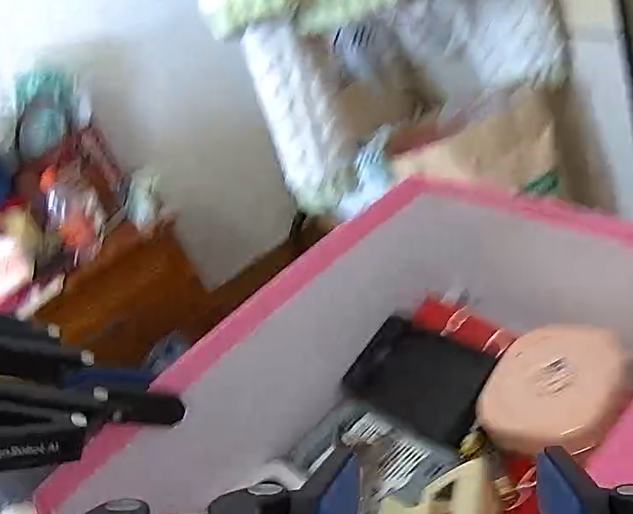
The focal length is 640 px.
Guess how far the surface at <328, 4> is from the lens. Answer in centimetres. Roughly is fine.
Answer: Close to 92 centimetres.
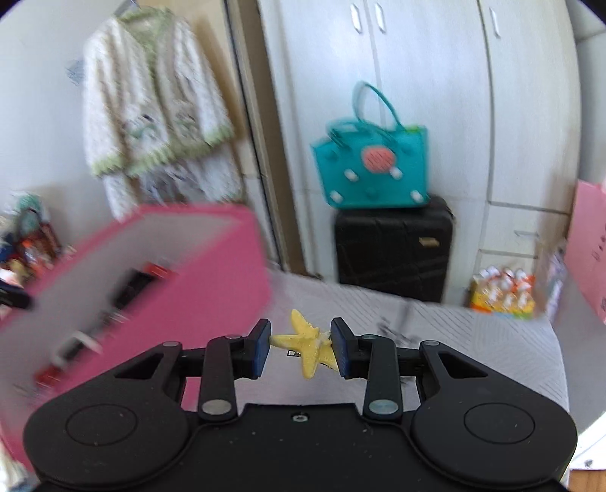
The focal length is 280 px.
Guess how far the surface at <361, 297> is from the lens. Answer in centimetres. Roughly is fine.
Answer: Close to 29 centimetres.
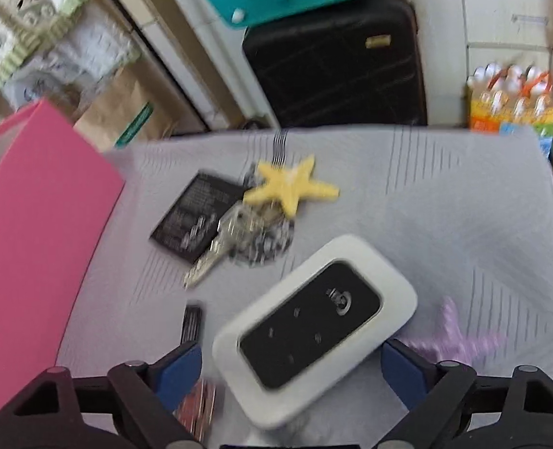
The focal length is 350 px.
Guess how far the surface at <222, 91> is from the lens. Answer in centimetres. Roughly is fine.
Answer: Close to 126 centimetres.
